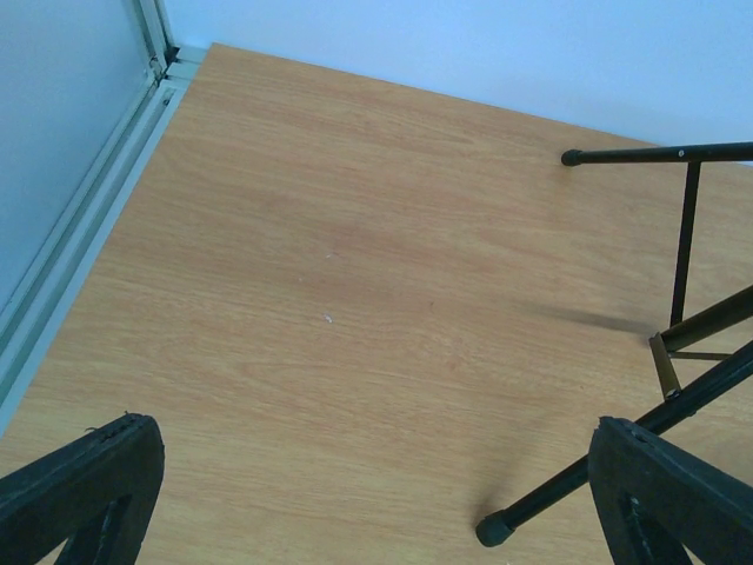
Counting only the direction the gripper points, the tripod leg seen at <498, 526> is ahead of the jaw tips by 0.134 metres.
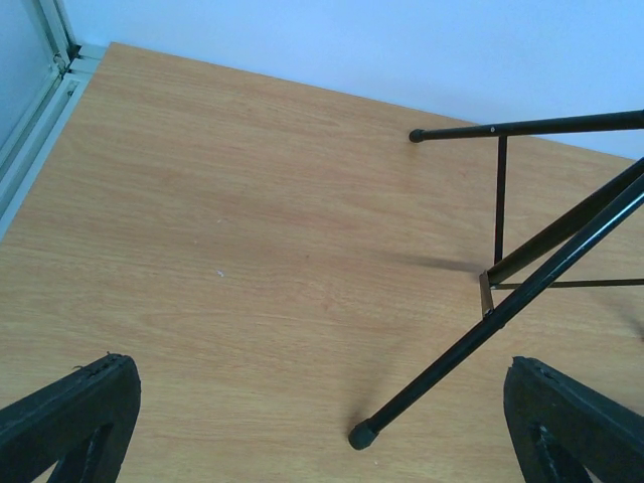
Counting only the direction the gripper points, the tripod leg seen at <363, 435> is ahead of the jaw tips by 0.151 metres.
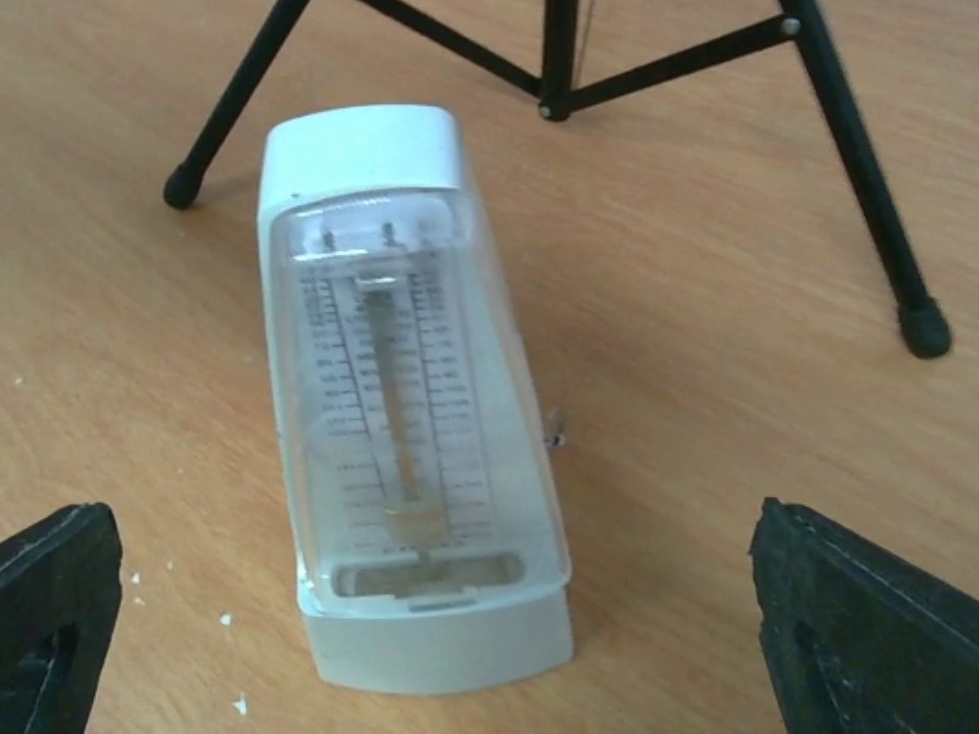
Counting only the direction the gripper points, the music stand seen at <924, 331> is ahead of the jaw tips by 0.199 metres.
